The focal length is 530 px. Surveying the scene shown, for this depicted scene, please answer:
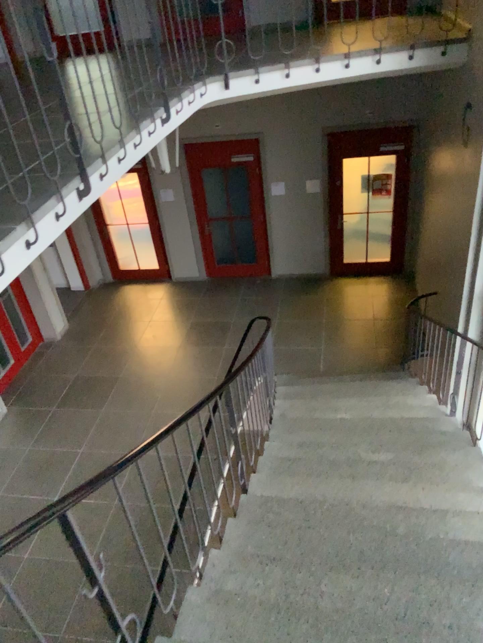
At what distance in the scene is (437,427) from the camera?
4.50 meters

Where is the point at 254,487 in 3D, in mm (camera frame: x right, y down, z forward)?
(86, 1086, 3336)

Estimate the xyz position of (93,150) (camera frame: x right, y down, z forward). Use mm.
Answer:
(-858, -956, 3096)

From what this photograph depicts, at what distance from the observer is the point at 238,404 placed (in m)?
3.56

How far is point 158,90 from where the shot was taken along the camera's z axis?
3.82 metres

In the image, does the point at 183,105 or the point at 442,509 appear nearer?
the point at 442,509

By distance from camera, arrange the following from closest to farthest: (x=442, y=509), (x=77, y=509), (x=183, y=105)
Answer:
1. (x=77, y=509)
2. (x=442, y=509)
3. (x=183, y=105)

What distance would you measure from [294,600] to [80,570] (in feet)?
3.66

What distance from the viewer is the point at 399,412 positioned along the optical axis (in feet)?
16.0

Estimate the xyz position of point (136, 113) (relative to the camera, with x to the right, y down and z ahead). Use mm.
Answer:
(-690, -1332, 3506)

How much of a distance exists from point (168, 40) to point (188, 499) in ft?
10.7

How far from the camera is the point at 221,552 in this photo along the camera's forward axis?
8.62 feet

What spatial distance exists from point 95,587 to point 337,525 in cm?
167

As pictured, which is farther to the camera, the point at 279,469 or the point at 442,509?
the point at 279,469

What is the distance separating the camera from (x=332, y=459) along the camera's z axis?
12.5 feet

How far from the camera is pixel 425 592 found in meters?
2.33

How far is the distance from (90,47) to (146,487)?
231 centimetres

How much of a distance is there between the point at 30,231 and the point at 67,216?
1.06 feet

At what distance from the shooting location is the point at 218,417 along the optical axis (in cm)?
289

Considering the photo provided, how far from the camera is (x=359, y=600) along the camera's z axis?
7.40 ft

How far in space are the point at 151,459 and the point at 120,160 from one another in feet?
7.18

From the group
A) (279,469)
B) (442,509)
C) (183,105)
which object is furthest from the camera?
(183,105)
